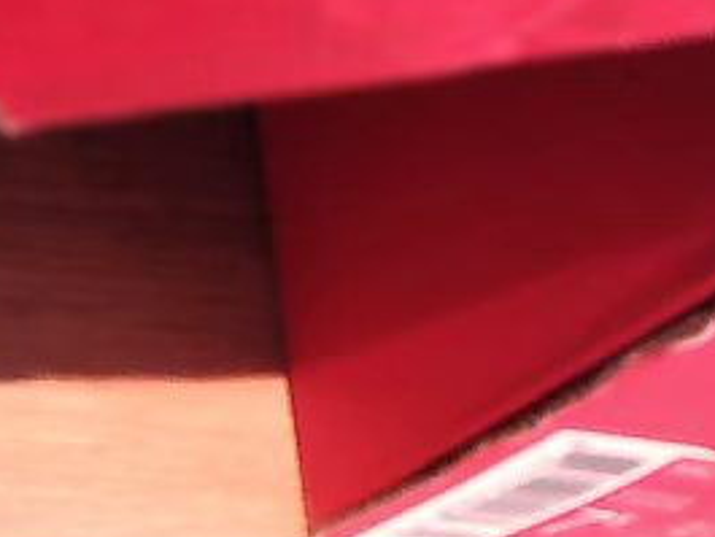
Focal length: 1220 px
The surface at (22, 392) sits 0.156 m from the camera.
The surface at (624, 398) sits 0.131 m from the camera.
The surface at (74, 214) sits 0.177 m from the camera.
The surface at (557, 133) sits 0.137 m from the camera.
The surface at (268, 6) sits 0.070 m from the camera.
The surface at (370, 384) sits 0.163 m from the camera.
